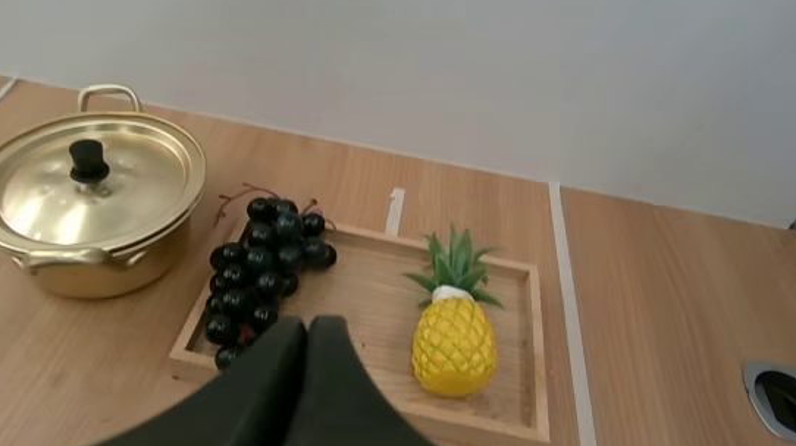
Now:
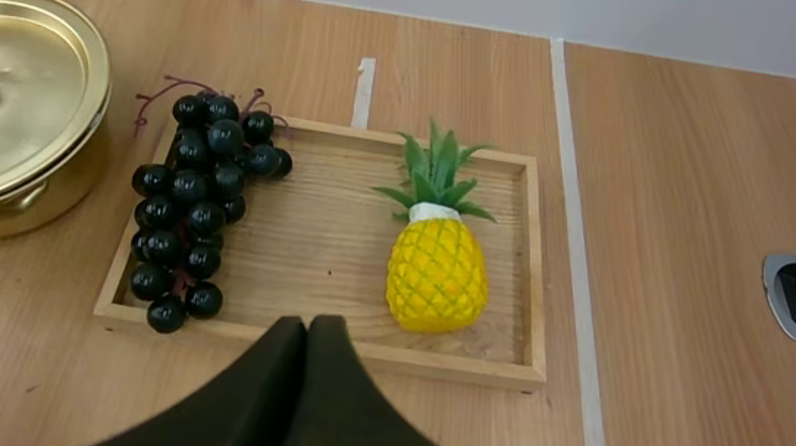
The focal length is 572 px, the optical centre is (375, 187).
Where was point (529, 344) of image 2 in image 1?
[534, 411]
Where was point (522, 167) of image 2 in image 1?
[525, 274]
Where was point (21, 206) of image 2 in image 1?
[128, 263]
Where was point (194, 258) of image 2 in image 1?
[258, 314]
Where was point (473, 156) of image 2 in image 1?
[485, 259]
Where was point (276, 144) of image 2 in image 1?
[325, 241]
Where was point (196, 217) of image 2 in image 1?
[262, 283]
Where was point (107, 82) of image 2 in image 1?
[203, 181]
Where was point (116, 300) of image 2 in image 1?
[188, 347]
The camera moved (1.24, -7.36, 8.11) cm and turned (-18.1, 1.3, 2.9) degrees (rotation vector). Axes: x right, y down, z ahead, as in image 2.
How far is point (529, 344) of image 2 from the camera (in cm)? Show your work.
In image 1: (534, 411)
Lens distortion: small
Corrected for the turn = (534, 411) rotated by (18.1, -1.3, -2.9) degrees = (516, 212)
Parallax in y = 212 - 344 = -132 px
Pixels from centre = 212 - 187 = 25 px
Depth = (focal length × move down - pixels from centre × move ahead) / parallax = (572 × (-7.36) - 25 × 8.11) / (-132) = (-4209.92 - 202.75) / (-132) = -4412.67 / (-132) = 33.4 cm
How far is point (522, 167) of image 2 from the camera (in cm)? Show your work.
In image 1: (525, 274)
Lens distortion: small
Corrected for the turn = (525, 274) rotated by (18.1, -1.3, -2.9) degrees = (511, 84)
Parallax in y = 84 - 167 = -83 px
Pixels from centre = 84 - 187 = -103 px
Depth = (focal length × move down - pixels from centre × move ahead) / parallax = (572 × (-7.36) - (-103) × 8.11) / (-83) = (-4209.92 - (-835.33)) / (-83) = -3374.59 / (-83) = 40.7 cm
